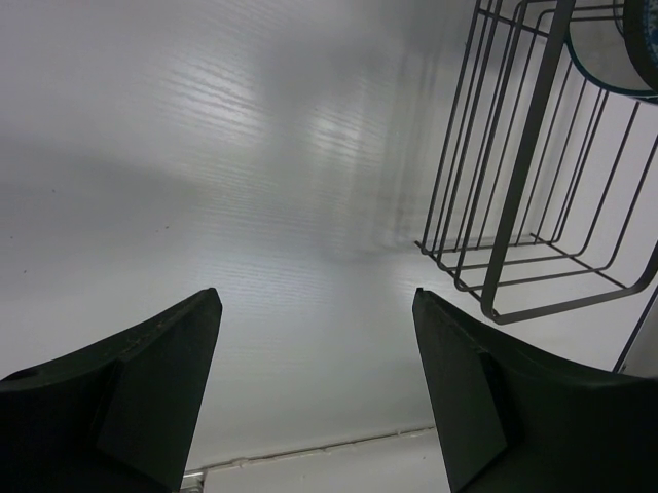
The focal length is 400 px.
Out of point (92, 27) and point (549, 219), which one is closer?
point (92, 27)

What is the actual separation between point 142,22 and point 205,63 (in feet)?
0.123

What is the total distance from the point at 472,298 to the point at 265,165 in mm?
292

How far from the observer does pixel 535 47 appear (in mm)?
360

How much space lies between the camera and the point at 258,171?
279mm

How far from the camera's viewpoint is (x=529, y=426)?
64mm

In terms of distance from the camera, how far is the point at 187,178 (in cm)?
25.8

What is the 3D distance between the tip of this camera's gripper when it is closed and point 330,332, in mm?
224

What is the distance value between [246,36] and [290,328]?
221 millimetres

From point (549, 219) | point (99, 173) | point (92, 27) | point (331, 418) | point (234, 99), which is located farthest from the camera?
point (549, 219)

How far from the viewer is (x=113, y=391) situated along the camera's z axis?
7.8 cm

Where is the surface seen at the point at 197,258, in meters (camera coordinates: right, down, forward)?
(-0.094, 0.008, 0.280)

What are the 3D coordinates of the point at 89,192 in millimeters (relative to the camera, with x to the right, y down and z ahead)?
(-142, -32, 234)

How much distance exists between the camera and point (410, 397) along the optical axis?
1.518 ft

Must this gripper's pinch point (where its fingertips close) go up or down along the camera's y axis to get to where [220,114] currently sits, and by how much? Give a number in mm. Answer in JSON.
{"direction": "up", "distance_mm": 102}

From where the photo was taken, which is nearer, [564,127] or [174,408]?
[174,408]

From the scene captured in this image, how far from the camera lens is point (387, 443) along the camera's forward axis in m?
0.465

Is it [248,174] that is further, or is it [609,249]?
[609,249]

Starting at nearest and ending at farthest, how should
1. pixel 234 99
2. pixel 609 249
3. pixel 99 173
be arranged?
pixel 99 173 → pixel 234 99 → pixel 609 249

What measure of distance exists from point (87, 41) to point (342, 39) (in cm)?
15.4

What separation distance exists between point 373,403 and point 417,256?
17.1cm

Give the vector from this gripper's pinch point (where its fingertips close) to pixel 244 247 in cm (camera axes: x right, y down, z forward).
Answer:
(-5.8, -1.9, 14.5)

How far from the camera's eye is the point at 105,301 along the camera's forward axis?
10.22 inches

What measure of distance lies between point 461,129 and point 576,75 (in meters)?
0.159

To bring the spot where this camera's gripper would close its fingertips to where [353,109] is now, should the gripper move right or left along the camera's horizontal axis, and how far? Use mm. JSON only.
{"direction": "right", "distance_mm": 22}

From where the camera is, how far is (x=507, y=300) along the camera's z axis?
0.486 metres

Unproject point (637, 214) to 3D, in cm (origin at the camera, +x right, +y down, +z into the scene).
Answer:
(43.6, -4.7, 57.0)
